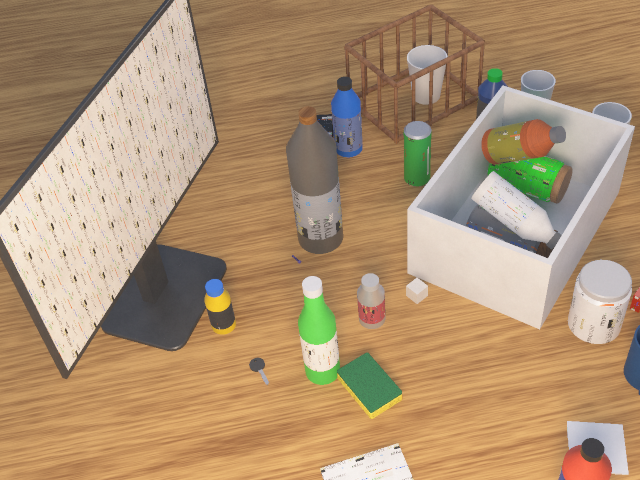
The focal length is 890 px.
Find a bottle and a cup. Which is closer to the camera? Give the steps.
Bottle: pixel (315, 184), depth ≈ 154.9 cm
Cup: pixel (421, 61), depth ≈ 195.1 cm
Compare the depths: 154.9 < 195.1
Closer to the camera: bottle
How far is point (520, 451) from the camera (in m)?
1.38
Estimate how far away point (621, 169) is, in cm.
165.8
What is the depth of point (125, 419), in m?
1.47
